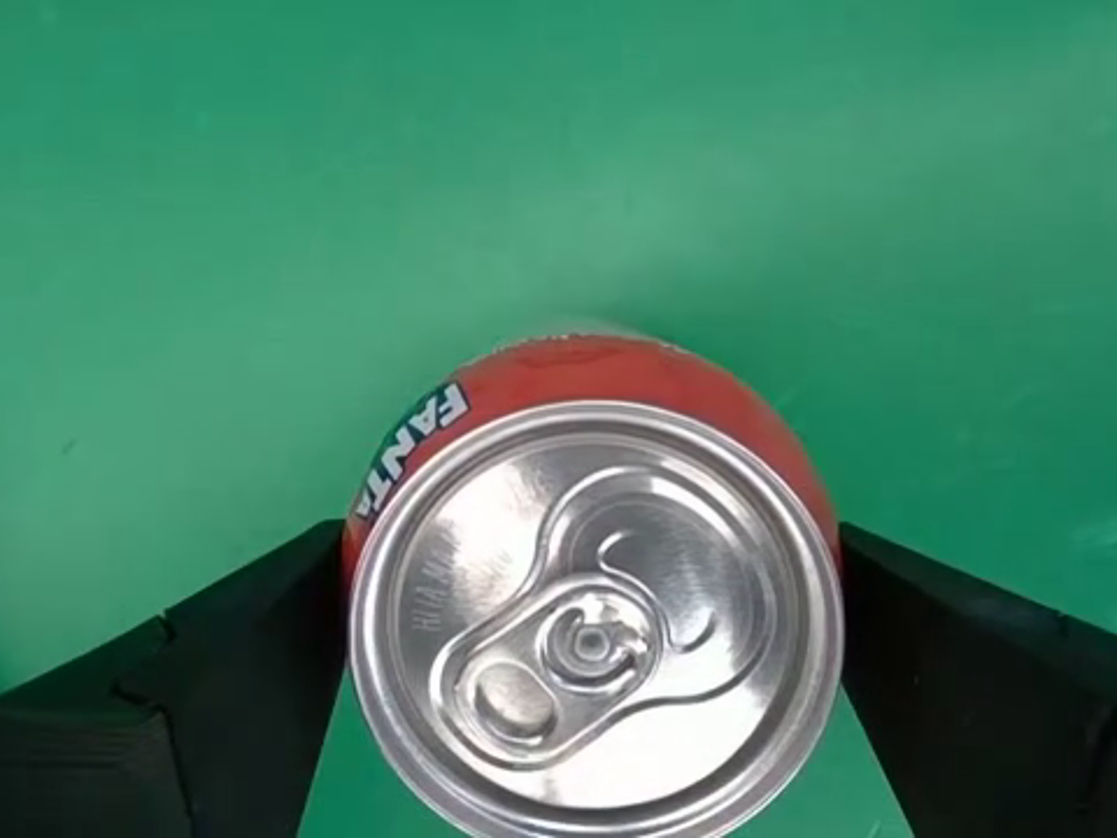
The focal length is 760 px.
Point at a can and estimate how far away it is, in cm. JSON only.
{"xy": [589, 527], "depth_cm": 8.9}
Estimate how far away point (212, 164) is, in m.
0.211
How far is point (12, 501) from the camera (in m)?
0.210
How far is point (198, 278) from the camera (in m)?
0.213
